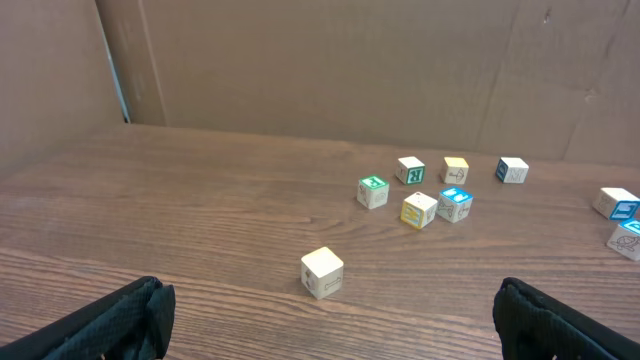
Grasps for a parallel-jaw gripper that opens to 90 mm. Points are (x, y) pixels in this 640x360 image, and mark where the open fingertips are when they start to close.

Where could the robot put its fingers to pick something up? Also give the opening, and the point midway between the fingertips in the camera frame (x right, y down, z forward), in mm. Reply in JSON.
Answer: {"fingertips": [[282, 269], [346, 307]], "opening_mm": 75, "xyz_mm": [-8, 99, 303]}

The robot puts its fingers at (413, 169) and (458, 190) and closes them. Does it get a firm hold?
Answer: No

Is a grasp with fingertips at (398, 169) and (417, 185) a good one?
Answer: Yes

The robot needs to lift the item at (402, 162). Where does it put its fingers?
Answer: [[386, 167], [429, 188]]

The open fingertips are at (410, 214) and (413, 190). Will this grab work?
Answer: No

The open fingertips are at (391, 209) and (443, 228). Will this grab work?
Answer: Yes

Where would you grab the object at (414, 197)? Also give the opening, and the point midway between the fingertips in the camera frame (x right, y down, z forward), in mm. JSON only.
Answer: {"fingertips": [[385, 211], [450, 224]], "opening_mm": 79, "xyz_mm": [118, 45, 402]}

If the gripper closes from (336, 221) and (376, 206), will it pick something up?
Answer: No

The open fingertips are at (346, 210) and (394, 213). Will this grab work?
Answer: No

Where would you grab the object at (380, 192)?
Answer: [[349, 195], [394, 200]]

